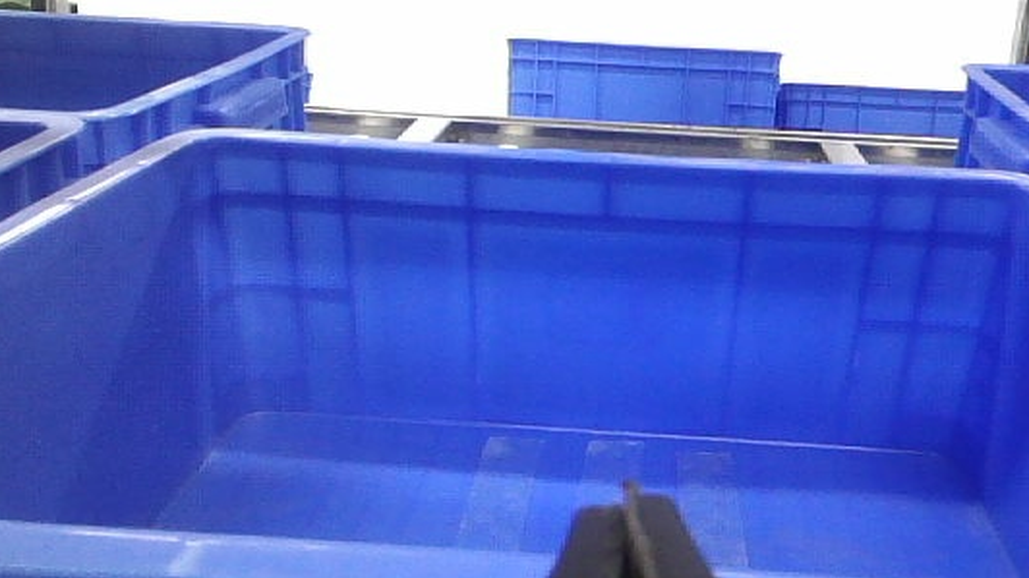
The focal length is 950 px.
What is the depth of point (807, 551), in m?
0.45
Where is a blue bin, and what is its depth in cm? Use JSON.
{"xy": [559, 78], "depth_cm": 147.7}
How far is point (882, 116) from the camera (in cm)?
177.1
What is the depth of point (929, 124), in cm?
178.4
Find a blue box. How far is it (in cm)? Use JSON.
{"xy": [869, 111], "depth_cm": 176.6}
